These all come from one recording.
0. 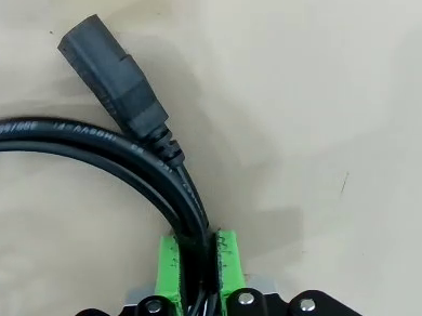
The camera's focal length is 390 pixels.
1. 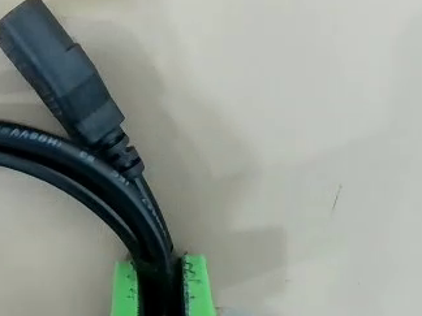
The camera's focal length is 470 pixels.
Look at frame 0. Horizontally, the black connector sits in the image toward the left.
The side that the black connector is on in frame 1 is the left.
